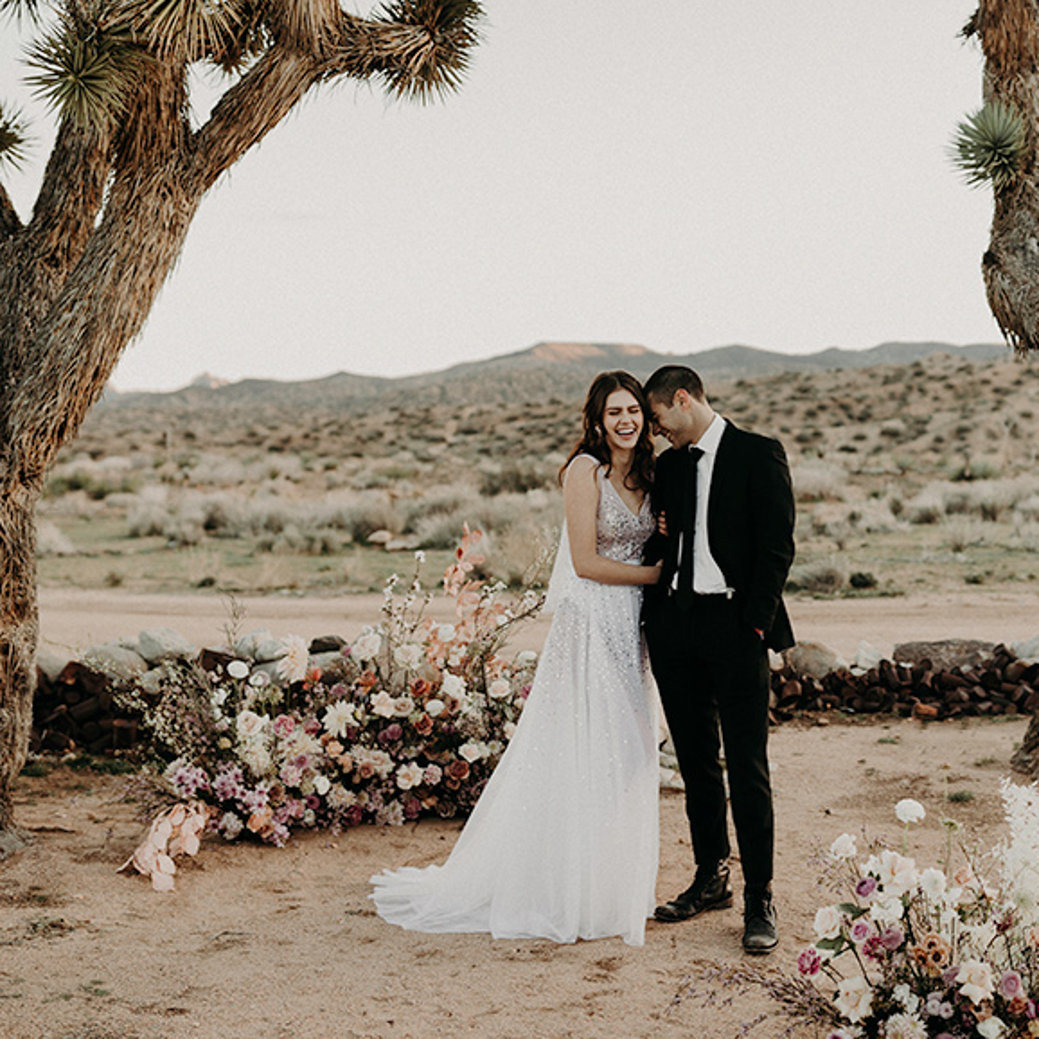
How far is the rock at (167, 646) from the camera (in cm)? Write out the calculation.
Opposite edges: (137, 650), (191, 643)
Physical size ≈ 34.7 cm
Apparent size = sqrt((191 - 137)^2 + (650 - 643)^2) = 54 px
Focal length ≈ 1370 px
Distance from the camera = focal length * physical size / apparent size = 1370 * 34.7 / 54 = 880.4 cm
